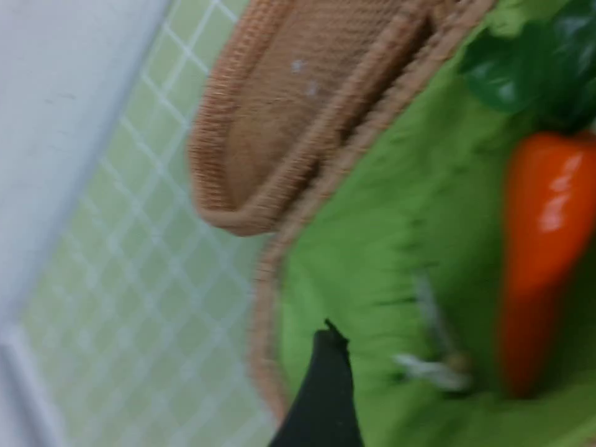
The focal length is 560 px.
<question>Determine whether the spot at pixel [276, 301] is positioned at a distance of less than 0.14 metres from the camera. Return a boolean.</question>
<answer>False</answer>
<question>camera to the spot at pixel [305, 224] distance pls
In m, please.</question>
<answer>About 0.256 metres.</answer>
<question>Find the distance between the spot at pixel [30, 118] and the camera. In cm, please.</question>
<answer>Looks like 49.2 centimetres.</answer>
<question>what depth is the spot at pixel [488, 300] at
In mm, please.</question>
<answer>The spot at pixel [488, 300] sits about 276 millimetres away.</answer>
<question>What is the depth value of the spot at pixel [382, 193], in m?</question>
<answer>About 0.271 metres from the camera.</answer>
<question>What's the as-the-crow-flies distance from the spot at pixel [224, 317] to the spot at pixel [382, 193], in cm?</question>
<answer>21.1 centimetres or so.</answer>
